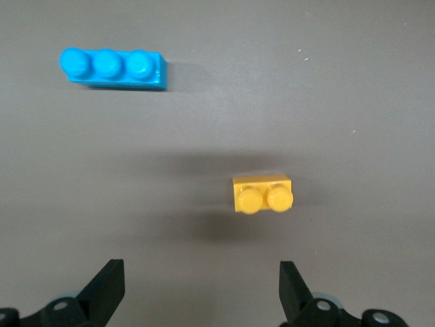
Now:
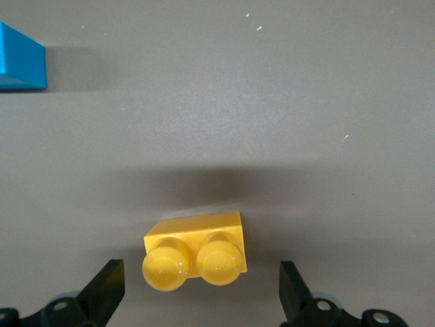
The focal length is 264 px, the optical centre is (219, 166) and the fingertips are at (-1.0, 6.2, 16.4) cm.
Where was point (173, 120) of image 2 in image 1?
[247, 114]
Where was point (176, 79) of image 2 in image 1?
[250, 88]
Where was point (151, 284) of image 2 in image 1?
[243, 209]
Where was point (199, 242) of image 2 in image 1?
[266, 189]
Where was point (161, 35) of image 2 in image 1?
[243, 60]
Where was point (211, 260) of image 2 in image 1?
[276, 197]
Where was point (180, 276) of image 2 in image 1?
[259, 205]
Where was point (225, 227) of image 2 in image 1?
[281, 181]
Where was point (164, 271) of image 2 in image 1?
[251, 202]
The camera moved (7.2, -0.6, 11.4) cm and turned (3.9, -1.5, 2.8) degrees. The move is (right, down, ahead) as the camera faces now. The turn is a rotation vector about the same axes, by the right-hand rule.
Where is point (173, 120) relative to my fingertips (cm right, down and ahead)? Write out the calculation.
Same point in image 1: (247, 114)
Lens distortion: small
Corrected for the turn = (247, 114) rotated by (-3.9, 1.5, -2.8) degrees = (252, 131)
Disparity in x = 252 − 173 = 79 px
Pixels from centre = 252 − 219 = 33 px
Depth = (focal length × move right − pixels from centre × move ahead) ÷ disparity = (264 × 7.2 − 33 × 11.4) ÷ 79 = (1900.8 − 376.2) ÷ 79 = 1524.6 ÷ 79 = 19.3 cm
Right of the camera = (x − centre x) × depth ÷ focal length = (173 − 219) × 19.3 ÷ 264 = -3.4 cm
Down from the camera = (y − centre y) × depth ÷ focal length = (120 − 166) × 19.3 ÷ 264 = -3.4 cm
From the fingertips = (right, down, depth) − fingertips = (-3.4, -3.4, 19.3) − (-1.0, 6.2, 16.4) = (-2.4, -9.6, 2.9) cm
Would closing now pinch that exact spot? no
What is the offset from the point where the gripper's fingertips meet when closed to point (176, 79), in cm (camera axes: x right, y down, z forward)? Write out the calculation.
Same point in image 1: (250, 88)
Lens distortion: small
Corrected for the turn = (250, 88) rotated by (-3.9, 1.5, -2.8) degrees = (253, 105)
Disparity in x = 253 − 176 = 77 px
Pixels from centre = 253 − 219 = 34 px
Depth = (focal length × move right − pixels from centre × move ahead) ÷ disparity = (264 × 7.2 − 34 × 11.4) ÷ 77 = (1900.8 − 387.6) ÷ 77 = 1513.2 ÷ 77 = 19.7 cm
Right of the camera = (x − centre x) × depth ÷ focal length = (176 − 219) × 19.7 ÷ 264 = -3.2 cm
Down from the camera = (y − centre y) × depth ÷ focal length = (79 − 166) × 19.7 ÷ 264 = -6.5 cm
From the fingertips = (right, down, depth) − fingertips = (-3.2, -6.5, 19.7) − (-1.0, 6.2, 16.4) = (-2.2, -12.7, 3.3) cm
Would closing now pinch that exact spot? no
